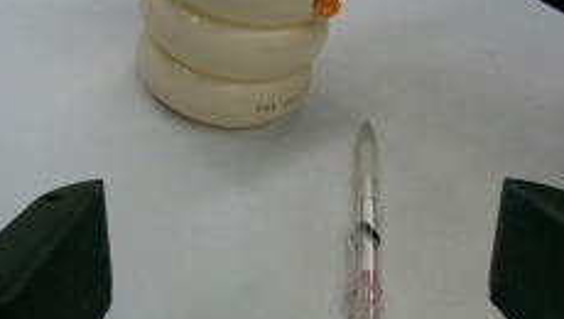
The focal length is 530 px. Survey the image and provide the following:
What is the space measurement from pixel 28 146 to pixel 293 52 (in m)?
0.137

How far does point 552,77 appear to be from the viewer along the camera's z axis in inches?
17.21

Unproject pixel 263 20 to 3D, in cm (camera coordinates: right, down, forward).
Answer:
(-0.9, -6.3, 24.5)

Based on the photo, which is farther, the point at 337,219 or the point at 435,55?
the point at 435,55

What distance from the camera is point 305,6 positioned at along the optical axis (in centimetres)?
24.3

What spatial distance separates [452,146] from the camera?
13.23 inches

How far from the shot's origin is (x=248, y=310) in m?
0.218

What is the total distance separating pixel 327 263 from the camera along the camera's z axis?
0.806ft

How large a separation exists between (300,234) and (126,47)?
0.165m

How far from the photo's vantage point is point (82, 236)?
81 mm

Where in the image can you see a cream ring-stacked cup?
[239,6]

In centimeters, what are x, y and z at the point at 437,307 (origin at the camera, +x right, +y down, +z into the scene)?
(7.1, 6.8, 24.3)

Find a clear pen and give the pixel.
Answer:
(366,239)

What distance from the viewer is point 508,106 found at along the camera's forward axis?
38.7 centimetres

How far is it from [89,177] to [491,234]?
20.8cm

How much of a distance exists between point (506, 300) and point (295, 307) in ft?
0.452

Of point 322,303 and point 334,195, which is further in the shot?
point 334,195

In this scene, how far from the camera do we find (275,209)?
0.858 ft
